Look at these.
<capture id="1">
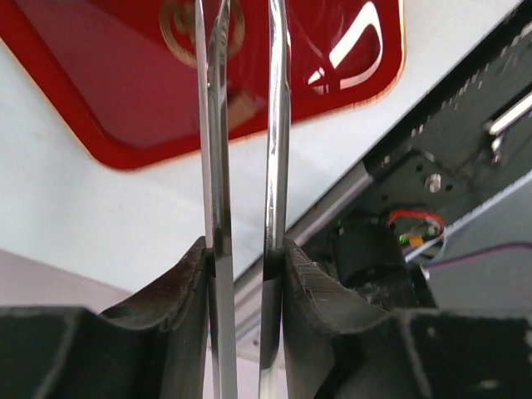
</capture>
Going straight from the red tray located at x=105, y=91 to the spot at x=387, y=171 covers 24.3 cm.
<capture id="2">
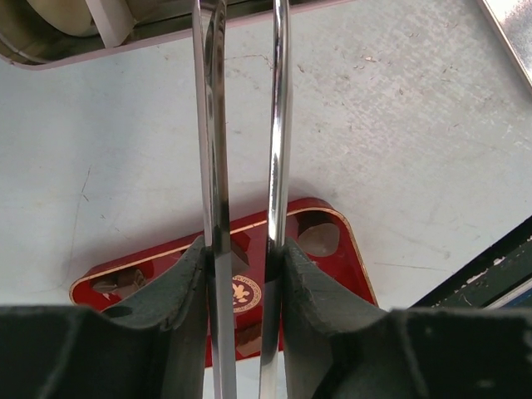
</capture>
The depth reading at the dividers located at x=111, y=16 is 14.7 cm.
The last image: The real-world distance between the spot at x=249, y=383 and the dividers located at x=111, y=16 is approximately 42.7 cm.
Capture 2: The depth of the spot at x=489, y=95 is 22.2 cm.
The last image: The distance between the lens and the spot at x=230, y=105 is 21.9 cm.
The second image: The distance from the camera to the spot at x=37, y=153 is 23.3 cm.
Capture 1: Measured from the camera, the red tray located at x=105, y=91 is 26.4 cm away.
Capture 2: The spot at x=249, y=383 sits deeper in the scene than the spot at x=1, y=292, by 12.2 cm.
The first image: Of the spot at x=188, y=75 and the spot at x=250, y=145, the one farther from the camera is the spot at x=250, y=145.
